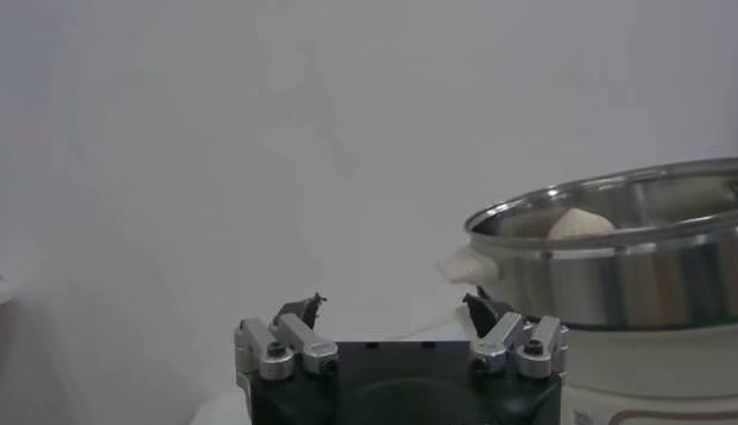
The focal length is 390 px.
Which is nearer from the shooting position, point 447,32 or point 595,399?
point 595,399

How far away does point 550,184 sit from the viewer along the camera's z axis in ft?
2.32

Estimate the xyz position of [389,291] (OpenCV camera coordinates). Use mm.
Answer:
(37, 142, 699)

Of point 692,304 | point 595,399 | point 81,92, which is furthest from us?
point 81,92

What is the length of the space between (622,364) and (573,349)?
3.5 cm

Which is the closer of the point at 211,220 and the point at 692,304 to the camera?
the point at 692,304

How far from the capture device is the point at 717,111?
0.72 meters

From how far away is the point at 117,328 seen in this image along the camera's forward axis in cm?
63.9

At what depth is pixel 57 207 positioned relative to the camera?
0.60 metres

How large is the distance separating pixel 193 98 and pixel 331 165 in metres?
0.24

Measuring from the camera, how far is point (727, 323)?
261 mm

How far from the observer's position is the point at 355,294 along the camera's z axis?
69.2cm

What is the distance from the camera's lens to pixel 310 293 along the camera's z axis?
680 mm

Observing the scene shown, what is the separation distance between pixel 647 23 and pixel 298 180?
682 millimetres

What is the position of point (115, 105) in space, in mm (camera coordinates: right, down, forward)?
(-392, -164, 601)

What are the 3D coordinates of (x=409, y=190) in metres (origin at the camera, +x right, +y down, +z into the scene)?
(0.072, -0.039, 0.683)

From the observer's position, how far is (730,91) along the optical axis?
28.19 inches

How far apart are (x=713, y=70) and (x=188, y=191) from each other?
3.155ft

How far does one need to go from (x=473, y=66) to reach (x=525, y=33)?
0.360ft

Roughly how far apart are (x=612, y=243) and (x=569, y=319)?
0.07 metres

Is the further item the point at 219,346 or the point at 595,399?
the point at 219,346

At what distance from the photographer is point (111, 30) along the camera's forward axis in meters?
0.59

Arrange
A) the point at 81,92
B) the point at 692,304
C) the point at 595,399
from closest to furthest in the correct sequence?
the point at 692,304 < the point at 595,399 < the point at 81,92
